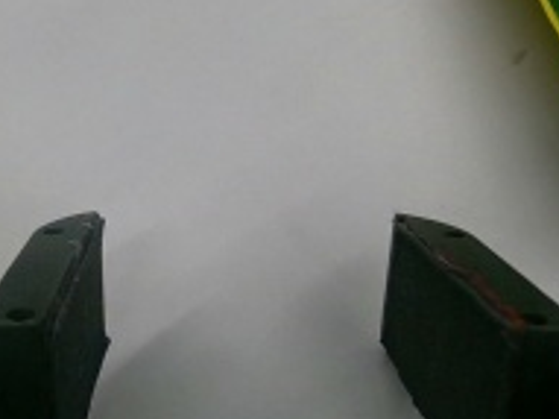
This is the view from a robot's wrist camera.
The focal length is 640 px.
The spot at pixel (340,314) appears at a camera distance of 0.117 metres.
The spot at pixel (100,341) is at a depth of 0.108 metres.
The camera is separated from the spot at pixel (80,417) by 0.079 metres.
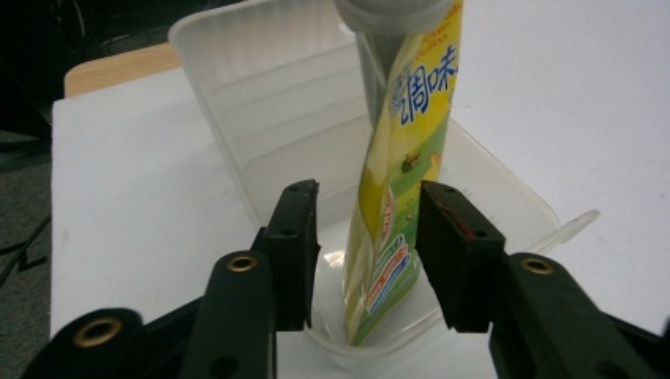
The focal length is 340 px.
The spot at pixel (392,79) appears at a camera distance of 0.115 metres.
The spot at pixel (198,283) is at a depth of 0.215 metres.
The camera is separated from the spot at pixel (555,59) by 0.351 metres.
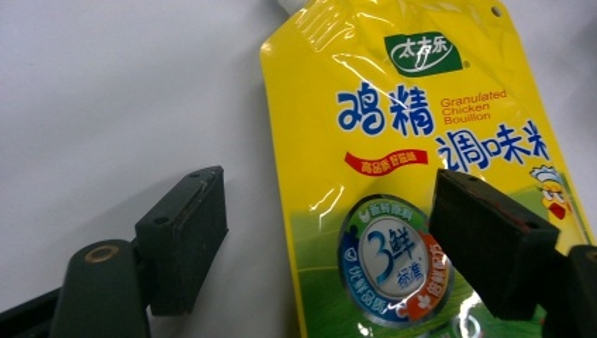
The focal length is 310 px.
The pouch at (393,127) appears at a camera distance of 0.121 metres.
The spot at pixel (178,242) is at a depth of 0.062 metres.
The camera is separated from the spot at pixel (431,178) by 0.120 metres.
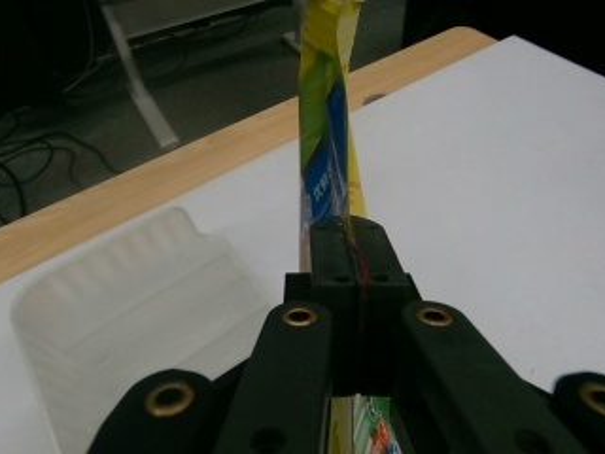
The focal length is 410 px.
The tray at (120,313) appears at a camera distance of 0.314 metres.
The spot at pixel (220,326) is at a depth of 0.332 metres.
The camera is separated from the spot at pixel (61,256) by 0.379 metres.
